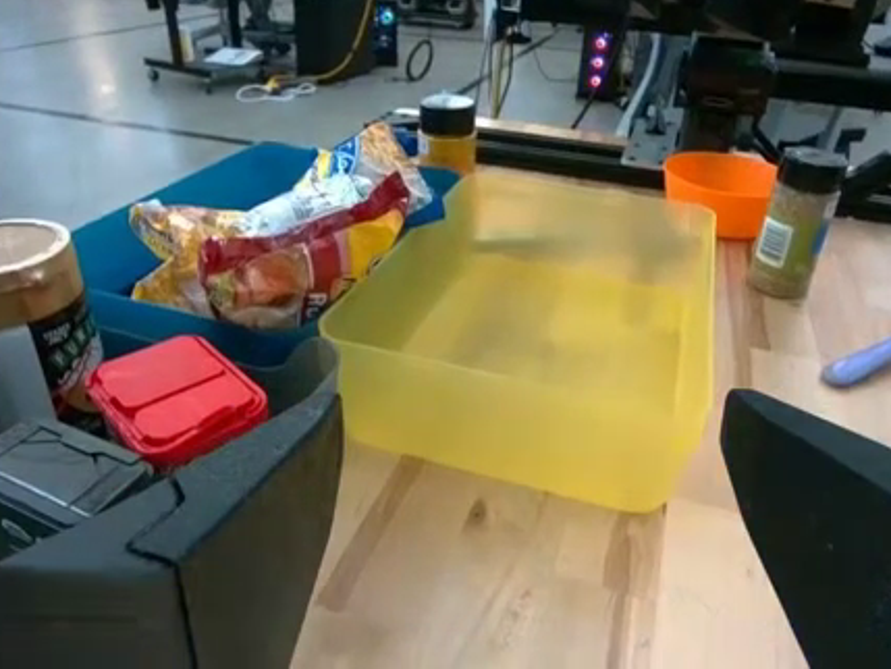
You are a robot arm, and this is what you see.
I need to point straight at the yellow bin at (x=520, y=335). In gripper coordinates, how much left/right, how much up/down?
1.9 cm right, 11.6 cm down
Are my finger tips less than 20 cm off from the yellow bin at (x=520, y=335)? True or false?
false
